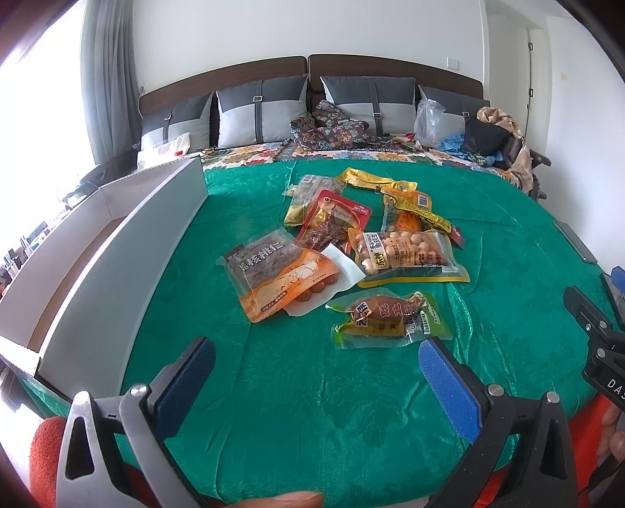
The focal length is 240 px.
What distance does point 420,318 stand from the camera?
0.722ft

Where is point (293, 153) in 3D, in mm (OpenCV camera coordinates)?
(-101, -531, 1027)

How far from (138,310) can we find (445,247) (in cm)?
41.0

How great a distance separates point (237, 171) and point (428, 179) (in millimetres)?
528

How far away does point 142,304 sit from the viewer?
244mm

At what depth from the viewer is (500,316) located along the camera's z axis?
0.222 metres

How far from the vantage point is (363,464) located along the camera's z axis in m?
0.133

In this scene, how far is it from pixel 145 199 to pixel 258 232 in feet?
0.608

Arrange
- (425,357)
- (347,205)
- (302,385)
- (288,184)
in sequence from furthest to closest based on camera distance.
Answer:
1. (288,184)
2. (347,205)
3. (302,385)
4. (425,357)

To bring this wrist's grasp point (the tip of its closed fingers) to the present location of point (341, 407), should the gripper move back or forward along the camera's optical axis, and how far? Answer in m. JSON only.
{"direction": "forward", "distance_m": 0.042}

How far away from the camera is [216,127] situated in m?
1.265

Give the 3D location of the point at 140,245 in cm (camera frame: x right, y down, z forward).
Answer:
(-22.2, -2.9, 24.7)

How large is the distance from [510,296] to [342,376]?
0.249 m

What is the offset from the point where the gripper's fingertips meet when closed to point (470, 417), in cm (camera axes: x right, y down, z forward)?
(5.1, 1.4, -7.4)

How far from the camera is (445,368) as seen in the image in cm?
8.2

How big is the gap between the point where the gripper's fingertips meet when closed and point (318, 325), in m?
0.109

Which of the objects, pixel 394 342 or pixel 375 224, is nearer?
pixel 394 342

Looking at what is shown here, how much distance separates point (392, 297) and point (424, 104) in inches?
58.23

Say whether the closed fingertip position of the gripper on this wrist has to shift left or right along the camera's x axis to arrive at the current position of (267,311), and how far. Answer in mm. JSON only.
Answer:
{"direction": "left", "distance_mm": 48}

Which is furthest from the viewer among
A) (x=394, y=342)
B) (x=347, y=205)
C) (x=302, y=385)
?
(x=347, y=205)

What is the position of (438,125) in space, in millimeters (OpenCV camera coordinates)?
(750, -866, 1140)

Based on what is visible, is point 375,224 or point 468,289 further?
point 375,224

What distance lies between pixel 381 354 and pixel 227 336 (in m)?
0.151

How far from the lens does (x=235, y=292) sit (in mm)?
275

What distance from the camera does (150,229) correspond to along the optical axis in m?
0.271

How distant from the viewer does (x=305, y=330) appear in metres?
0.233

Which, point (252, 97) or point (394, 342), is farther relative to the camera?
point (252, 97)
